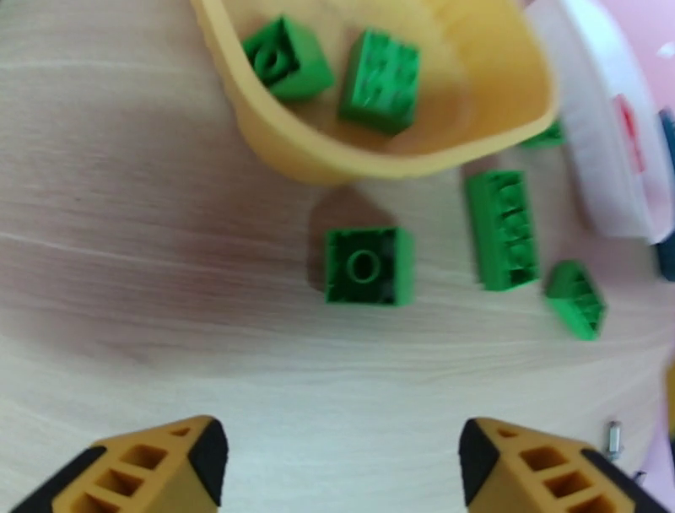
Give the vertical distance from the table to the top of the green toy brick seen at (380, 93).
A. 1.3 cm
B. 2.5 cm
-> B. 2.5 cm
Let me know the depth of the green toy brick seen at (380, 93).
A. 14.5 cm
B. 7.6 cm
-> A. 14.5 cm
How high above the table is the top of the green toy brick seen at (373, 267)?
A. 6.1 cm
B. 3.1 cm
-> B. 3.1 cm
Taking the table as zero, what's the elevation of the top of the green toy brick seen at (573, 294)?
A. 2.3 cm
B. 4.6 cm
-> A. 2.3 cm
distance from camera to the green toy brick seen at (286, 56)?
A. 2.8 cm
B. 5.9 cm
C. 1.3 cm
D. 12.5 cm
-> D. 12.5 cm
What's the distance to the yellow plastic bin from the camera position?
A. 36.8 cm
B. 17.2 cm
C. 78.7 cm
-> B. 17.2 cm
